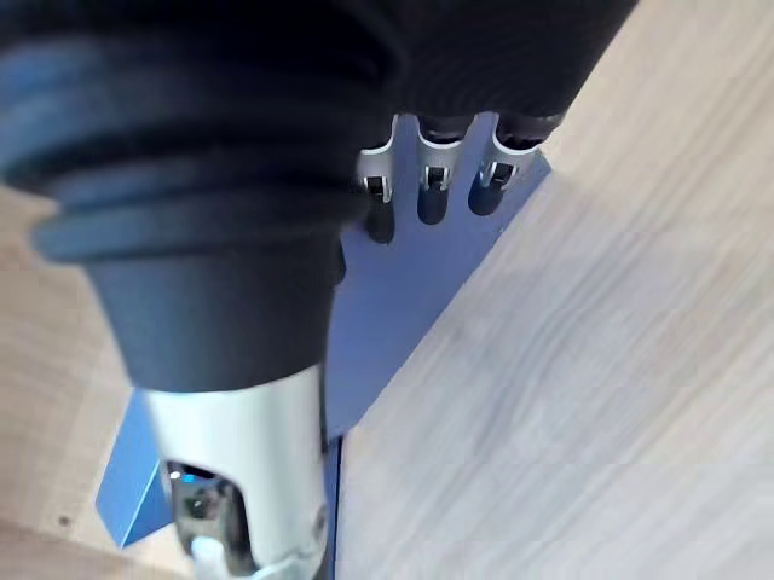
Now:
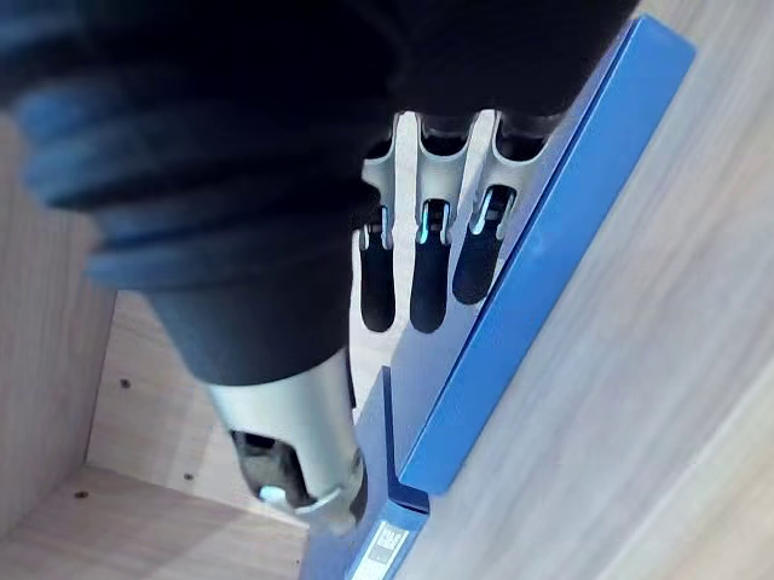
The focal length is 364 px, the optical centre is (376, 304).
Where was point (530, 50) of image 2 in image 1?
on the gripper
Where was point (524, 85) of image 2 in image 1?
on the gripper
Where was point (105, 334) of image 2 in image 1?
out of view
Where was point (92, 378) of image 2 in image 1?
out of view
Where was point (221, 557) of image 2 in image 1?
out of view
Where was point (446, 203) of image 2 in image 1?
moved
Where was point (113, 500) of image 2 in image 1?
out of view
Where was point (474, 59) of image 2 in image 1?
on the gripper
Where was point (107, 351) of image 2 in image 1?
out of view
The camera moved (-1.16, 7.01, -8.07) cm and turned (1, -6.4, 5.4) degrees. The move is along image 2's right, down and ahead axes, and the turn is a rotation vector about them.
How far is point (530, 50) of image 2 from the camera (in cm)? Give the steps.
In image 1: it moves with the camera, so can't triangulate
Depth by eye ~ 6.6 cm
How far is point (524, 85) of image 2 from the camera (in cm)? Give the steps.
In image 1: it moves with the camera, so can't triangulate
Depth by eye ~ 7.3 cm
